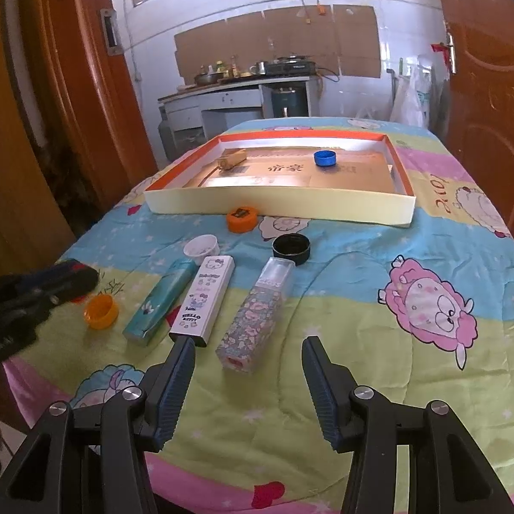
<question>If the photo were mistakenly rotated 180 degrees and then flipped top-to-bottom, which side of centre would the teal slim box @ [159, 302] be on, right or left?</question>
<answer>right</answer>
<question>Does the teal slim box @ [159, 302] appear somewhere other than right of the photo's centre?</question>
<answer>yes</answer>
